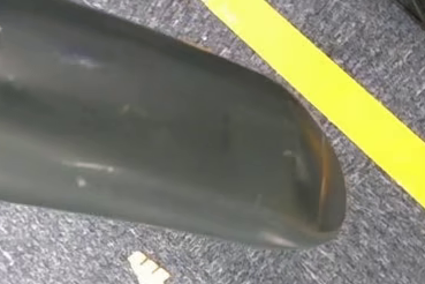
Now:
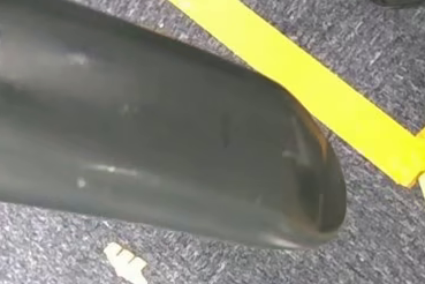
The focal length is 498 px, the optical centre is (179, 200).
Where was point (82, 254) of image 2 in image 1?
[106, 260]
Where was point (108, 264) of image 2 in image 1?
[131, 273]
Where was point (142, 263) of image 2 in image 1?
[165, 275]
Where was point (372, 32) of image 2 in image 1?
[421, 62]
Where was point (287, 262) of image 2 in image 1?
out of view
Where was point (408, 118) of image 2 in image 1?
out of view
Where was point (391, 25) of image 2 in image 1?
out of view
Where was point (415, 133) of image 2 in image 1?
out of view
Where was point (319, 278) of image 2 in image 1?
out of view
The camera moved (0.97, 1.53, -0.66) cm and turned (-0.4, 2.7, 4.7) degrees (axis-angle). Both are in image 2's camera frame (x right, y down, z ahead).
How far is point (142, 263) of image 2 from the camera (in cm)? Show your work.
Same point in image 1: (165, 275)
Lens distortion: small
Without the rotation = (165, 275) rotated by (0.4, -2.7, -4.7) degrees = (148, 273)
Parallax in y = 273 - 263 = 10 px
Pixels from centre = 273 - 200 = 73 px
Depth = (focal length * move down - pixels from centre * move ahead) / parallax = (498 * 1.53 - 73 * (-0.66)) / 10 = (761.94 - (-48.18)) / 10 = 810.12 / 10 = 81.0 cm
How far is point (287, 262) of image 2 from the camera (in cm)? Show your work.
Same point in image 1: out of view, so can't triangulate
Depth by eye: about 70.6 cm
